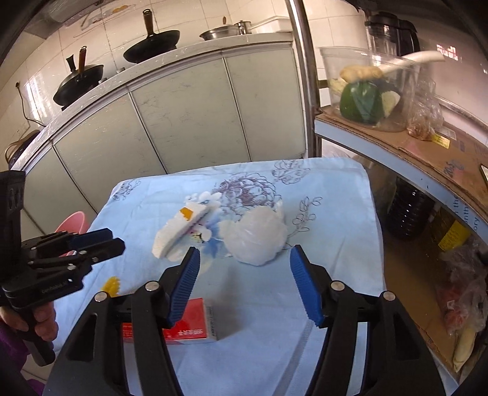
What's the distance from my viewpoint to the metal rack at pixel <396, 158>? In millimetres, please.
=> About 232 mm.
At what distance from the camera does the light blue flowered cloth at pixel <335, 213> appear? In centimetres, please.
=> About 20.7 cm.
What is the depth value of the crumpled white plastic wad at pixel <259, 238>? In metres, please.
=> About 0.163 m.
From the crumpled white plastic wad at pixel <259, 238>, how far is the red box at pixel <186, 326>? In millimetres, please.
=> About 105 mm.
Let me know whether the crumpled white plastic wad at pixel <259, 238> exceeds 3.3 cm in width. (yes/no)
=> Yes.
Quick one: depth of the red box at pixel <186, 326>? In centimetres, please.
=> About 13.3 cm.
